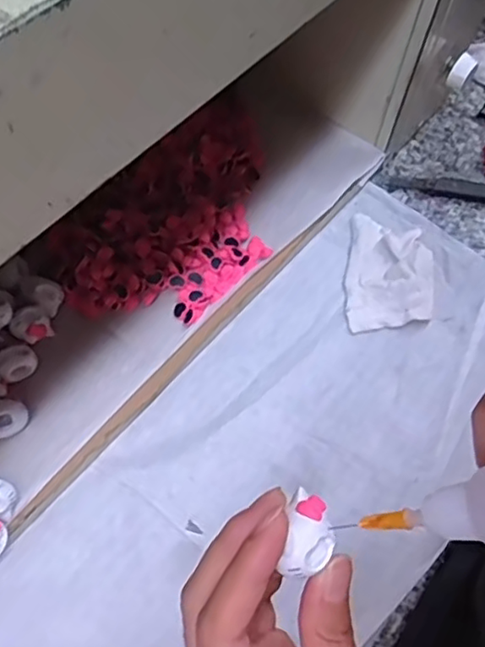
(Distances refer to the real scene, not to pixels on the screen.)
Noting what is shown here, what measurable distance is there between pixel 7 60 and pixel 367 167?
36.9cm

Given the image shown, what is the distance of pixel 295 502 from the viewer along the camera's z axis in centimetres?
20.2

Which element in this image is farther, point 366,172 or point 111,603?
point 366,172

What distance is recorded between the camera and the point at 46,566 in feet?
1.17

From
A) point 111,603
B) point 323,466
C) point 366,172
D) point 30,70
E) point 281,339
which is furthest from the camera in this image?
point 366,172

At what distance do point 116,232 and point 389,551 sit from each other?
271 mm

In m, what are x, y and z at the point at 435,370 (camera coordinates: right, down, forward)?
(0.138, 0.034, 0.429)

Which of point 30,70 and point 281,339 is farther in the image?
point 281,339

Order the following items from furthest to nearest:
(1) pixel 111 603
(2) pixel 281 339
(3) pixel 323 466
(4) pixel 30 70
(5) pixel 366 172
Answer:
(5) pixel 366 172 → (2) pixel 281 339 → (3) pixel 323 466 → (1) pixel 111 603 → (4) pixel 30 70

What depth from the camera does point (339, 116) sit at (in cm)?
49.7

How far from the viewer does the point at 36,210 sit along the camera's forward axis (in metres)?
0.20

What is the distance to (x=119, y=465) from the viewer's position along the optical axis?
0.39 meters

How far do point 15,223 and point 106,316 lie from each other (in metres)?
0.22

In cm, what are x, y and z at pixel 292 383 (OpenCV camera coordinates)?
(3.5, 4.1, 41.4)

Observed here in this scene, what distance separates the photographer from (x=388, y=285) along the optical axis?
1.471 ft

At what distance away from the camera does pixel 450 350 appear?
17.30 inches

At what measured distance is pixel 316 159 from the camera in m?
0.49

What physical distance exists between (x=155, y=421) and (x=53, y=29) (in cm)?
27.2

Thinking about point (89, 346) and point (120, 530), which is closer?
point (120, 530)

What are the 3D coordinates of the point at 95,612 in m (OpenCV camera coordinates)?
(-0.081, 0.162, 0.345)

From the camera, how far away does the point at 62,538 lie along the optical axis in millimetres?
365

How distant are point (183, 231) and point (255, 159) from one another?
3.56 inches

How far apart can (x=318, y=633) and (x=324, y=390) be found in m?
0.23
